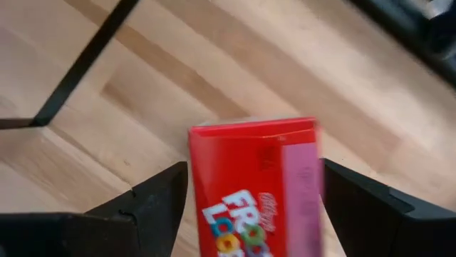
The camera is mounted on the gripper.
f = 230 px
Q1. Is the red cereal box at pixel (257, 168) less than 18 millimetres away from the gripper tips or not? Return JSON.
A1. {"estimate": false}

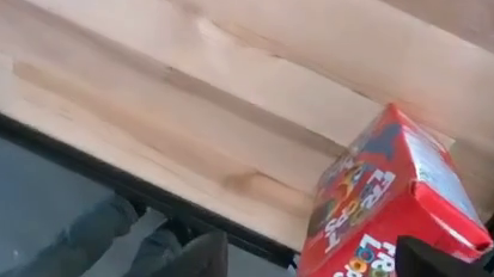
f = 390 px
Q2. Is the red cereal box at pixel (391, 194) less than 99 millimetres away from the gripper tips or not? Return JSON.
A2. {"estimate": true}

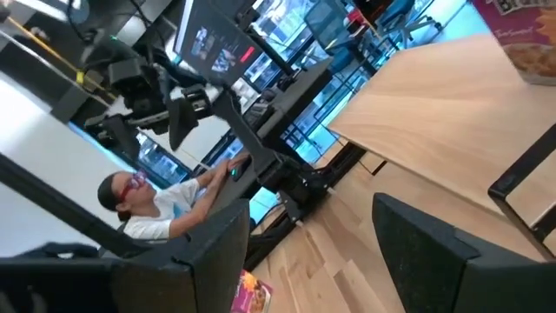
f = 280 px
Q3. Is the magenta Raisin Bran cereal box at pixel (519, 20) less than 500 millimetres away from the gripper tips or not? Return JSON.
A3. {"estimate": true}

